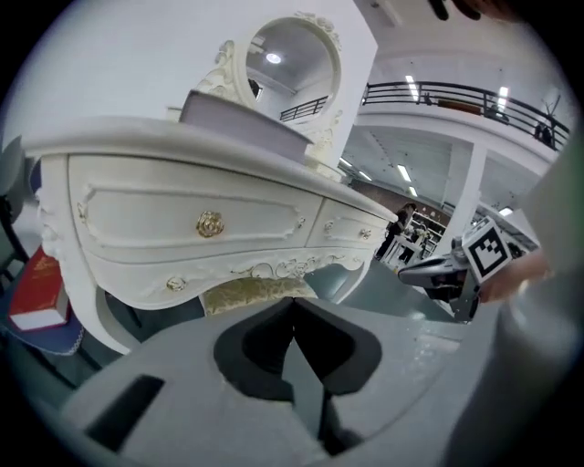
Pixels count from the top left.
Query: Tell me the distance between the camera and the stool at x=257, y=295.
Result: It's about 0.36m away.
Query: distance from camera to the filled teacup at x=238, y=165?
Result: I can't see the filled teacup here.
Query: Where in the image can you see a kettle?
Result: I can't find the kettle in this picture.
